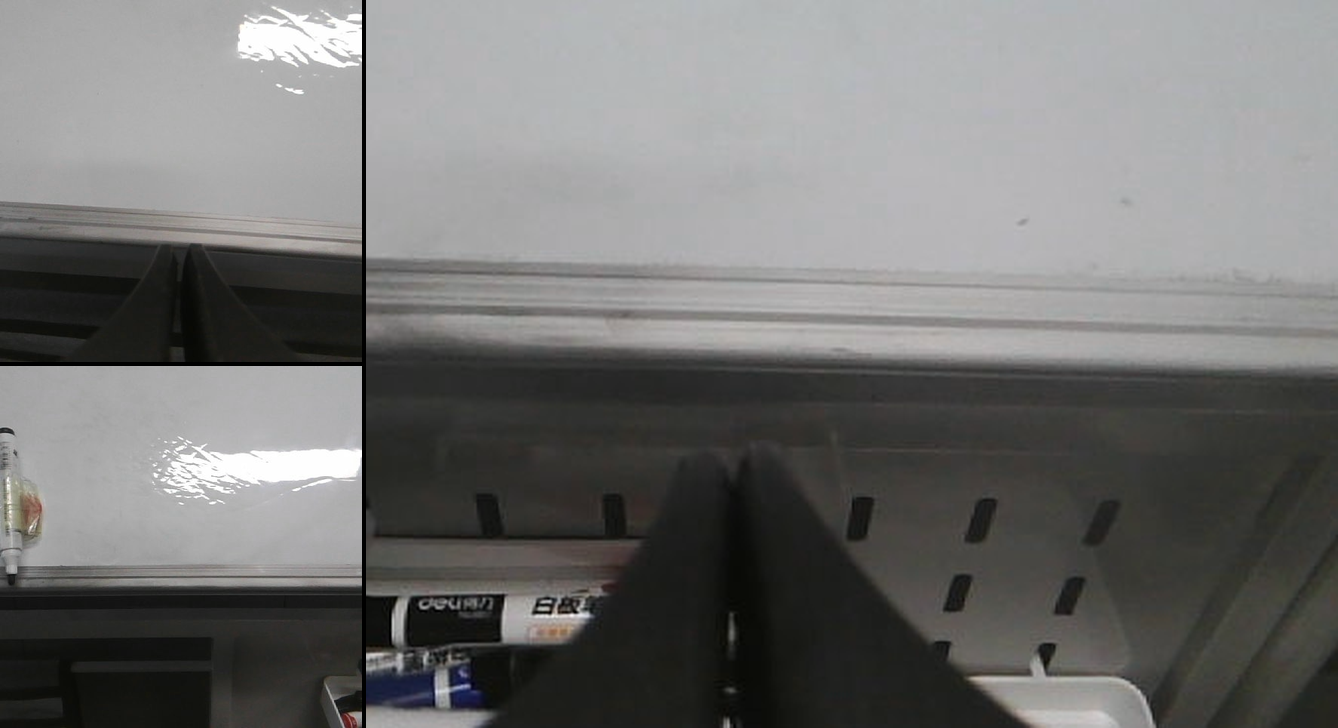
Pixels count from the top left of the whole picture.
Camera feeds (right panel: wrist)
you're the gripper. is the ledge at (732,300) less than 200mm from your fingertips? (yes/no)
yes
